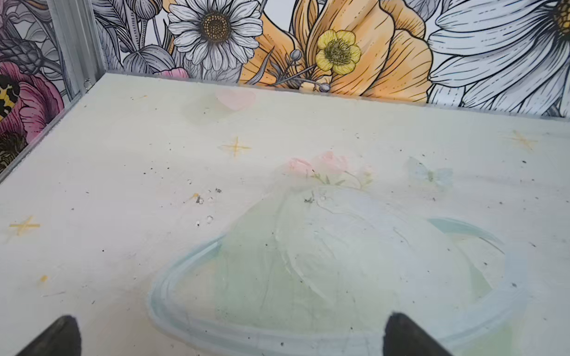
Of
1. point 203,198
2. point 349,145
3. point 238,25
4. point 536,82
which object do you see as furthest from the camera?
point 536,82

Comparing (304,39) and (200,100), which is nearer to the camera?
(200,100)

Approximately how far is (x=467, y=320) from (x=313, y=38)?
13.01 inches

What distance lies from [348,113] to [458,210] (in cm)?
15.5

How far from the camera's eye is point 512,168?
0.365 meters

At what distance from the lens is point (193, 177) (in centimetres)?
28.6

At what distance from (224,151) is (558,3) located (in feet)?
1.342

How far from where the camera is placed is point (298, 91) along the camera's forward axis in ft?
1.541

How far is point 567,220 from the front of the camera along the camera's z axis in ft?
1.049

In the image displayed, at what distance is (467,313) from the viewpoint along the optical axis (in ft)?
0.784

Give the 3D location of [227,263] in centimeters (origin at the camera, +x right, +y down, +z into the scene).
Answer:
(-4.4, 5.8, 23.1)

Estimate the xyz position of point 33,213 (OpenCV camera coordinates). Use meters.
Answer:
(-0.206, 0.028, 0.229)

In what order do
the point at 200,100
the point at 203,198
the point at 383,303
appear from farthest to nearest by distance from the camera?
1. the point at 200,100
2. the point at 203,198
3. the point at 383,303

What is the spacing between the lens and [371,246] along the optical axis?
264 millimetres

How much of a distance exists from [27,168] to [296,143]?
266 millimetres

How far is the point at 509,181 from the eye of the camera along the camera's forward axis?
349 millimetres

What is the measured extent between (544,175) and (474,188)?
0.086m

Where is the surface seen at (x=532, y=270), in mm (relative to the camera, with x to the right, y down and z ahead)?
(181, 63, 274)

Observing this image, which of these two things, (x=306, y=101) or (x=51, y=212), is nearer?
(x=51, y=212)

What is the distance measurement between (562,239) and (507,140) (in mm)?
134

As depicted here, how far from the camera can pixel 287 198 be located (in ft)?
0.933

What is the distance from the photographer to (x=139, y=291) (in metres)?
0.205

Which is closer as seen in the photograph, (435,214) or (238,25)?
(435,214)
